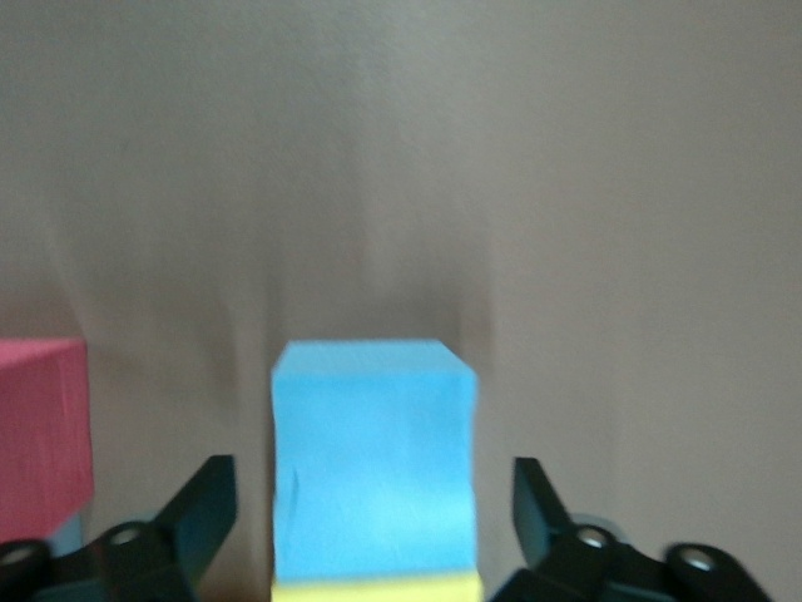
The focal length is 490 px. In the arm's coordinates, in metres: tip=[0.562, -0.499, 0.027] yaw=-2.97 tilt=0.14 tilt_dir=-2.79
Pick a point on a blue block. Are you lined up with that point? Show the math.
Blue block: at (374, 458)
Going straight down, the gripper lands at: (374, 490)
Error right in the image ≈ -0.002 m
Error up in the image ≈ 0.022 m
Image right, in the arm's axes = (cos(yaw), sin(yaw)) = (cos(-2.97), sin(-2.97)) = (-0.985, -0.171)
Image up, in the arm's axes = (-sin(yaw), cos(yaw)) = (0.171, -0.985)
Move = error right * image right + error up * image up = -0.002 * (-0.985, -0.171) + 0.022 * (0.171, -0.985) = (0.006, -0.021) m
Target = tip + move = (0.562, -0.499) + (0.006, -0.021) = (0.568, -0.520) m
Distance to move = sqrt(0.006^2 + (-0.021)^2) = 0.022 m
Lined up (within 0.02 m)? 0.022 >= 0.02, so no
